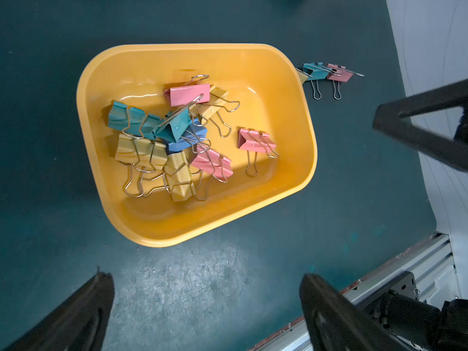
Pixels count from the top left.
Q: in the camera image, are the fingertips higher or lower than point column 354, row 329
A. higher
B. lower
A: A
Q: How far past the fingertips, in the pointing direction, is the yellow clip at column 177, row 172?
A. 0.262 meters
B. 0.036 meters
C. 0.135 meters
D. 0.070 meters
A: C
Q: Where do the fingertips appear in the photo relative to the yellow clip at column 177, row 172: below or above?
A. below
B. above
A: A
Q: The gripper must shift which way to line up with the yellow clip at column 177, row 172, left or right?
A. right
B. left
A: B
